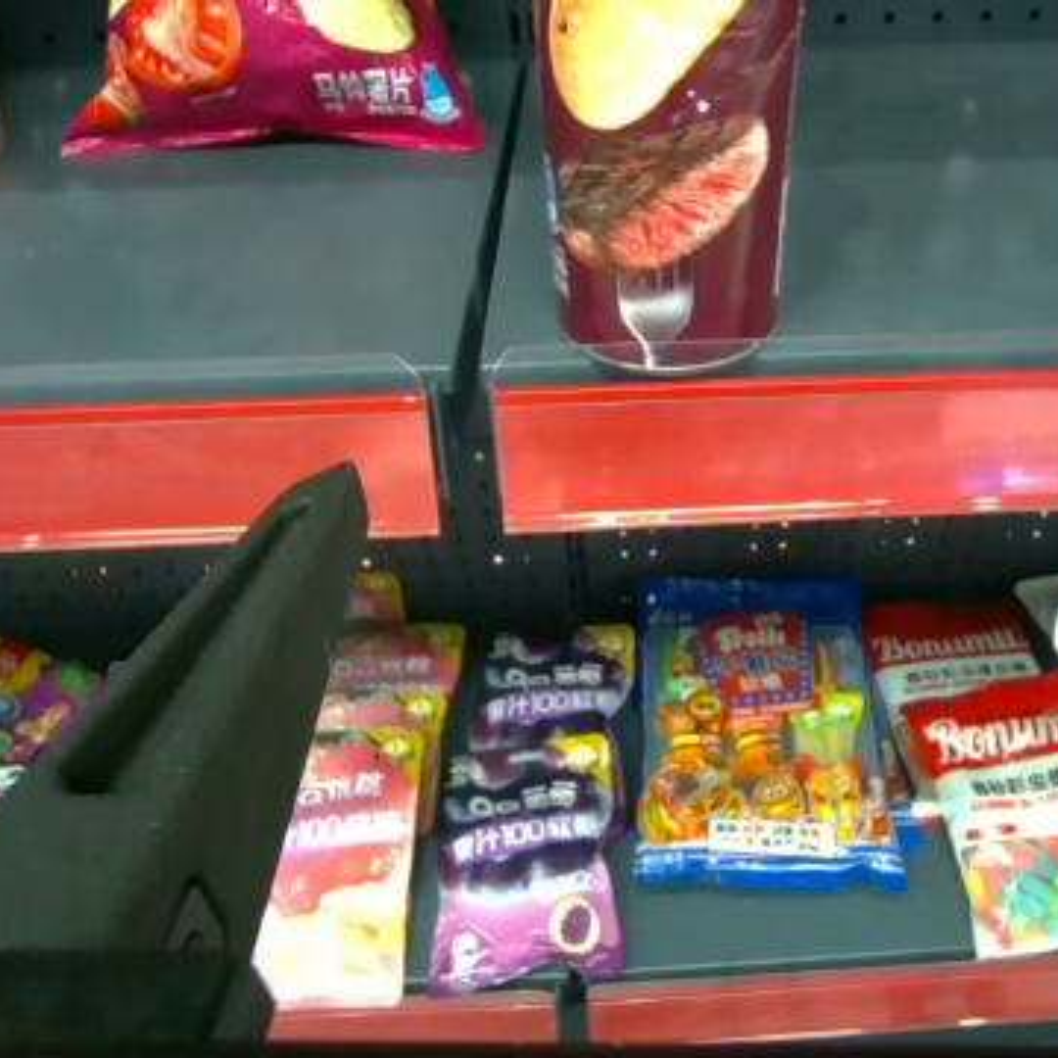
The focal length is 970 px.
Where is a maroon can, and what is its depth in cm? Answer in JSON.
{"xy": [668, 74], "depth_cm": 21.4}
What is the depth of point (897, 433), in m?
0.272
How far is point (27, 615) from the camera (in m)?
0.733
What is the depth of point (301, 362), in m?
0.267
